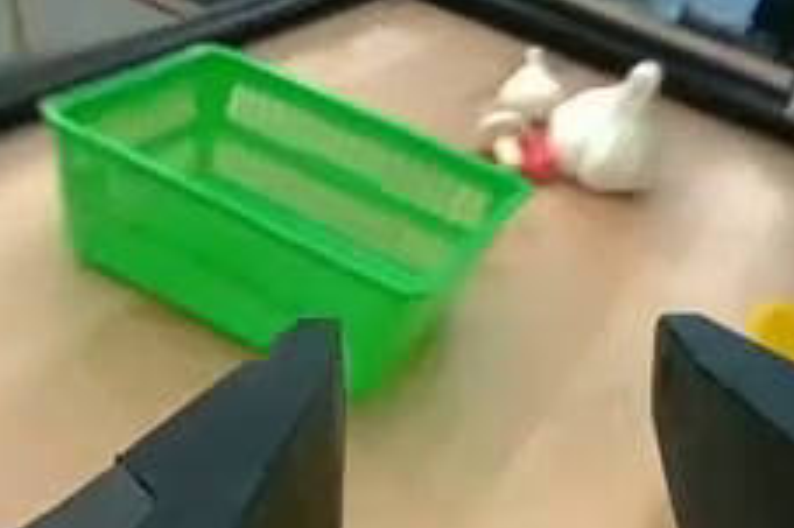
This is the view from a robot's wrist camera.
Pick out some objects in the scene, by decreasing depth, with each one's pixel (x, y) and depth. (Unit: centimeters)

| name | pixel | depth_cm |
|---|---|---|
| garlic bulb | [529, 92] | 63.8 |
| garlic bulb | [606, 138] | 58.1 |
| green plastic basket | [215, 183] | 48.3 |

